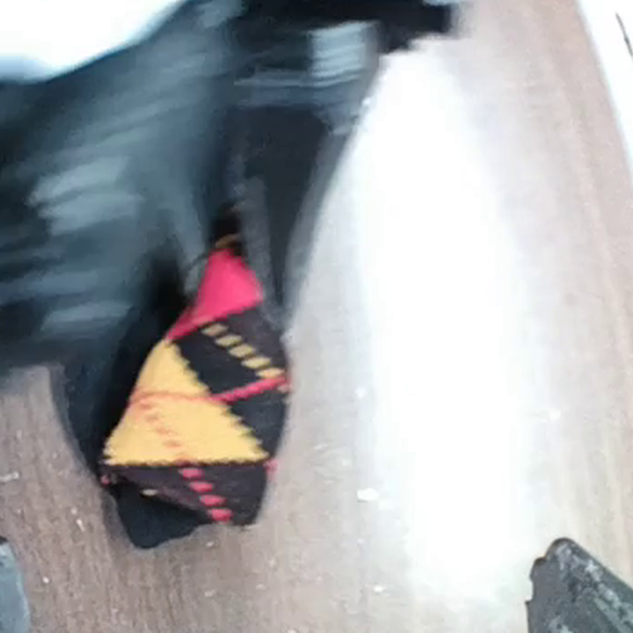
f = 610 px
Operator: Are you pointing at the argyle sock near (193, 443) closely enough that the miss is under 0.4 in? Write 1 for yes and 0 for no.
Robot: 0
